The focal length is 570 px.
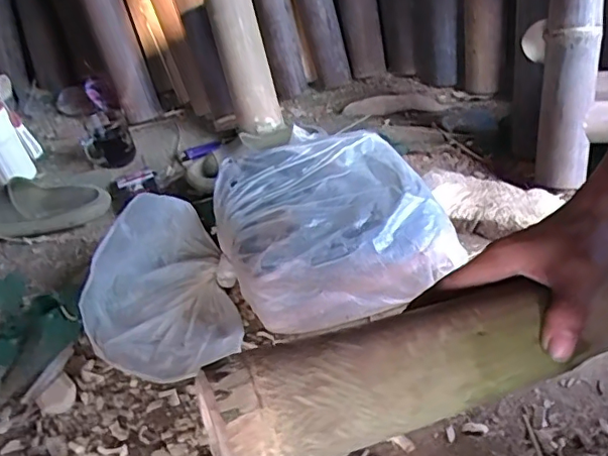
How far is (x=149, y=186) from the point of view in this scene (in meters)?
1.000

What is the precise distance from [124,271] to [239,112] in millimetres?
368

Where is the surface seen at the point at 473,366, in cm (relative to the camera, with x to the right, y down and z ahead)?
(10.2, 8.3, 33.6)

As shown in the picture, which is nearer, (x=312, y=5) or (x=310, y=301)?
(x=310, y=301)

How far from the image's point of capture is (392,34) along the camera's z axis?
1.233 m

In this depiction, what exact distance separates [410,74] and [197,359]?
824 mm

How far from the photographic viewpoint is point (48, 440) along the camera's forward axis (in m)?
0.642

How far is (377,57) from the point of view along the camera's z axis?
48.79 inches

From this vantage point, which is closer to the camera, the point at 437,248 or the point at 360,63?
the point at 437,248

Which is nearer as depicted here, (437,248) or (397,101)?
(437,248)

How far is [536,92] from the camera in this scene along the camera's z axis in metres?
0.902

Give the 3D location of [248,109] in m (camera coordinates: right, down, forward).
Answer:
(-0.098, -0.210, 1.015)

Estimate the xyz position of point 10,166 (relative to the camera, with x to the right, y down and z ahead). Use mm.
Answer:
(-510, -106, 1016)

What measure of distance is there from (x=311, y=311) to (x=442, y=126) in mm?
491

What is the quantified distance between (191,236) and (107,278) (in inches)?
4.80

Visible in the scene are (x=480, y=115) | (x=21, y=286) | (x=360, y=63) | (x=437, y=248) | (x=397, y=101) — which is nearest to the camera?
(x=437, y=248)

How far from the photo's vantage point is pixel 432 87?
3.889 feet

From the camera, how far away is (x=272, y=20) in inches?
45.37

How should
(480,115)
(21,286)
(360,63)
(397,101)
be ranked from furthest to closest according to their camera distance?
(360,63), (397,101), (480,115), (21,286)

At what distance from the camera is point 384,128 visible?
1050 millimetres

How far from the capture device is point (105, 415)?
26.00 inches

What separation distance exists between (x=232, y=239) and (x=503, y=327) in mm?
430

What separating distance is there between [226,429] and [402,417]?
102mm
